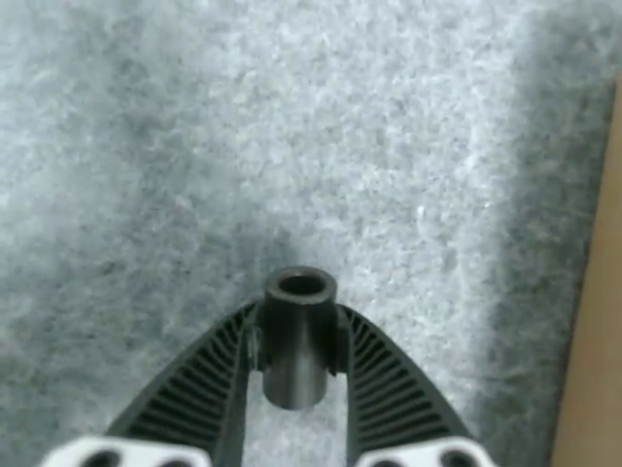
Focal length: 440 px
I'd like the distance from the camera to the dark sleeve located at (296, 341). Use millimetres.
roughly 109 millimetres

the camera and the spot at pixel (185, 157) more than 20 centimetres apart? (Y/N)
N

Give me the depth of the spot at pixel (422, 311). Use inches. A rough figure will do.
roughly 5 inches

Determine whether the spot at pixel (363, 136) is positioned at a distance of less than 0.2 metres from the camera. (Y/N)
Y

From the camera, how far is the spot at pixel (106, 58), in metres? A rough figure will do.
roughly 0.16 metres

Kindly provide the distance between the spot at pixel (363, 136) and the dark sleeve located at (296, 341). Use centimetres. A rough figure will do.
roughly 7 centimetres

